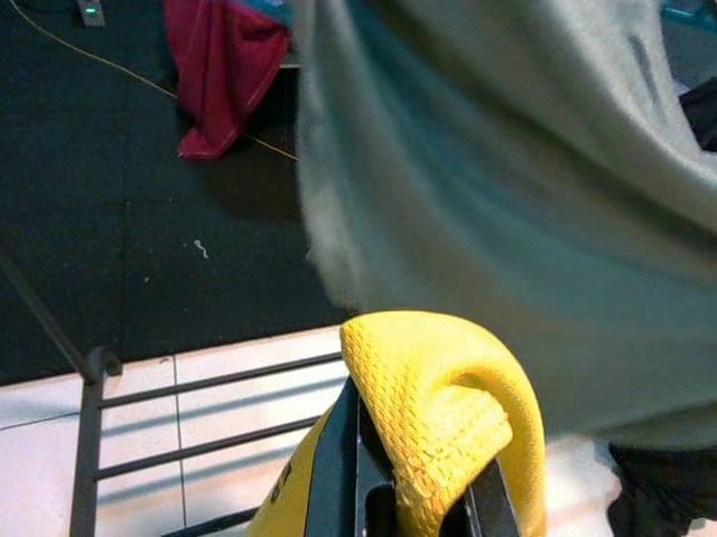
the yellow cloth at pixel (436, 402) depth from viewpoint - 7.1 centimeters.
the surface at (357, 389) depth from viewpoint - 7.7 centimeters.
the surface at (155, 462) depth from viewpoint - 67.7 centimeters.
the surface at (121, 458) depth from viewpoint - 76.4 centimeters.
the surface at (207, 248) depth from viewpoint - 106.7 centimeters.
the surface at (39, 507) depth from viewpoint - 70.6 centimeters.
